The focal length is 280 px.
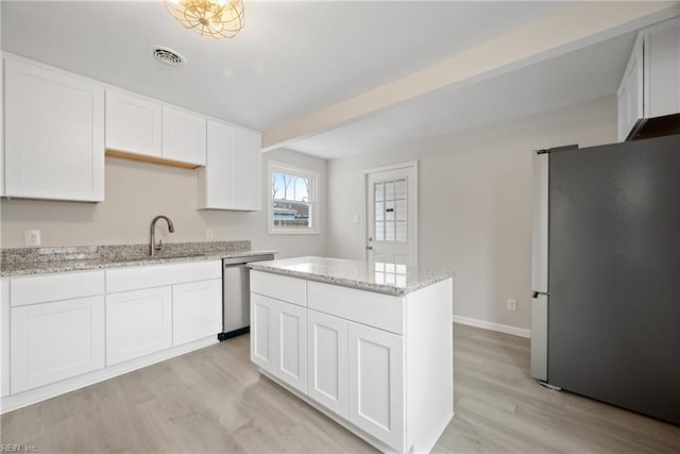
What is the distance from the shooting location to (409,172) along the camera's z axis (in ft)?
12.9

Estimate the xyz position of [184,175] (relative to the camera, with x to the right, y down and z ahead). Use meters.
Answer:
(-1.76, -0.58, 3.20)

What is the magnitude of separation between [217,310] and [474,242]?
298cm

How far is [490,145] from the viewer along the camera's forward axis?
10.7 ft

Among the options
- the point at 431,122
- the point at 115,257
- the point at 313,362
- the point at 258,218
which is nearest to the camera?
the point at 313,362

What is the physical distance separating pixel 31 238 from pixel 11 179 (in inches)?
20.2

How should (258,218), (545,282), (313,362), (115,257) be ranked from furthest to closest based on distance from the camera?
1. (258,218)
2. (115,257)
3. (545,282)
4. (313,362)

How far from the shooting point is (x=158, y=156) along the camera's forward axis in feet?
8.91

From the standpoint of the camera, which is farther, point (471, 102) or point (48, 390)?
point (471, 102)

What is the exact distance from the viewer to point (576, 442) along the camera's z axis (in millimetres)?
1533

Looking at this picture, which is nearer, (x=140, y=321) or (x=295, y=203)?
(x=140, y=321)

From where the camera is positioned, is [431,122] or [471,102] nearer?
[471,102]

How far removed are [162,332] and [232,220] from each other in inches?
60.9

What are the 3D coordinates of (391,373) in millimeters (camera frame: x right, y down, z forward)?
(248, 706, 1358)

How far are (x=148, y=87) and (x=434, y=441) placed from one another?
3.38 metres

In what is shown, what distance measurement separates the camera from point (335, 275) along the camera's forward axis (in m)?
1.59

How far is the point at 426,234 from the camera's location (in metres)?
3.76

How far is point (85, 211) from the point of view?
2.51m

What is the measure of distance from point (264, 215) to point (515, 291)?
3273 millimetres

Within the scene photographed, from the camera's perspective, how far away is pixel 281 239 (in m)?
4.25

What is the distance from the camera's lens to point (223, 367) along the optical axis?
7.82 feet

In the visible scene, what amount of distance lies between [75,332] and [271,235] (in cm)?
235

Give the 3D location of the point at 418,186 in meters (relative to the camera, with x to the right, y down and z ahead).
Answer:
(1.06, -0.55, 3.83)
